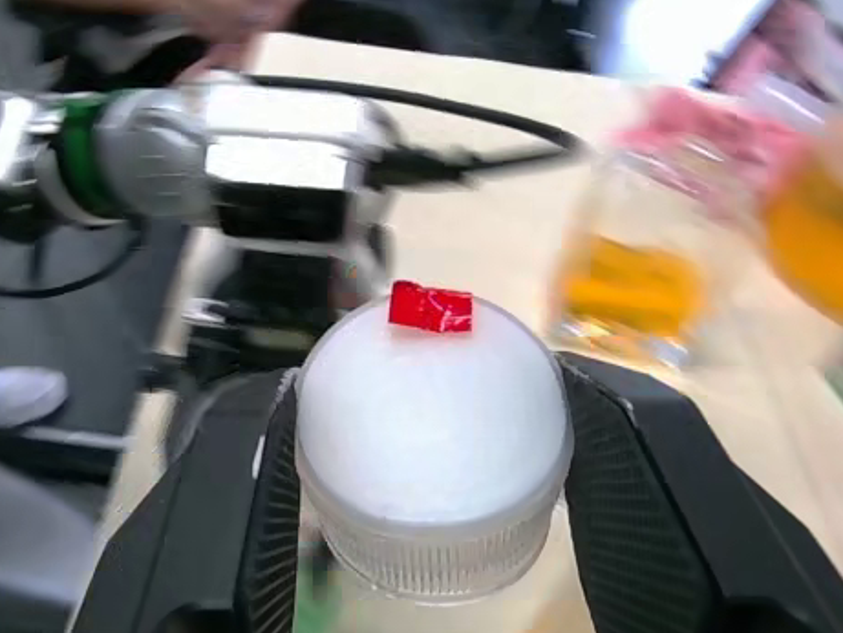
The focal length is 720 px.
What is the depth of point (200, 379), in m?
0.237
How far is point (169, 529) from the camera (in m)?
0.065
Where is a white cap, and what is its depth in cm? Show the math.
Pixel: (432, 436)
Edge pixels: (434, 333), (434, 600)
Span in pixels = 600 - 333 = 267 px
Actual span: about 3.6 cm
Depth = focal length * actual span / span in pixels = 720 * 3.6 / 267 = 9.7 cm
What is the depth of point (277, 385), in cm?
9.0
